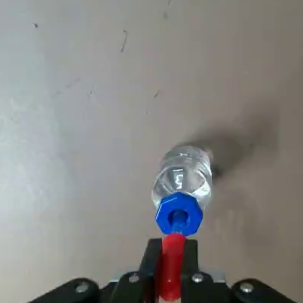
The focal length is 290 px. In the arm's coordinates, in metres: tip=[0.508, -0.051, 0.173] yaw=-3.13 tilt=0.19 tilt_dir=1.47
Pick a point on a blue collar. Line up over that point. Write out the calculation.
Blue collar: at (178, 213)
Spot straight below the gripper: (180, 196)
Error right in the picture: about -0.002 m
Error up in the picture: about -0.016 m
Picture right, in the arm's axes = (cos(yaw), sin(yaw)) = (cos(-3.13), sin(-3.13)) = (-1.000, -0.012)
Picture up, in the arm's axes = (-sin(yaw), cos(yaw)) = (0.012, -1.000)
Move = error right * picture right + error up * picture up = -0.002 * (-1.000, -0.012) + (-0.016) * (0.012, -1.000) = (0.002, 0.016) m
New position = tip + move = (0.508, -0.051) + (0.002, 0.016) = (0.510, -0.035) m
Distance to move = sqrt(0.002^2 + 0.016^2) = 0.016 m
Lined up already (within 0.02 m)? 0.016 < 0.02, so yes
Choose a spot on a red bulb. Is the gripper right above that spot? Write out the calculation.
Red bulb: at (172, 267)
Spot straight below the gripper: (180, 196)
Error right in the picture: about 0.001 m
Error up in the picture: about 0.008 m, after correcting for the viewing angle (in raw pixels, the point is below the landing spot)
Picture right, in the arm's axes = (cos(yaw), sin(yaw)) = (cos(-3.13), sin(-3.13)) = (-1.000, -0.012)
Picture up, in the arm's axes = (-sin(yaw), cos(yaw)) = (0.012, -1.000)
Move = error right * picture right + error up * picture up = 0.001 * (-1.000, -0.012) + 0.008 * (0.012, -1.000) = (-0.001, -0.008) m
New position = tip + move = (0.508, -0.051) + (-0.001, -0.008) = (0.507, -0.059) m
Distance to move = sqrt((-0.001)^2 + (-0.008)^2) = 0.008 m
Lined up (within 0.02 m)? 0.008 < 0.02, so yes
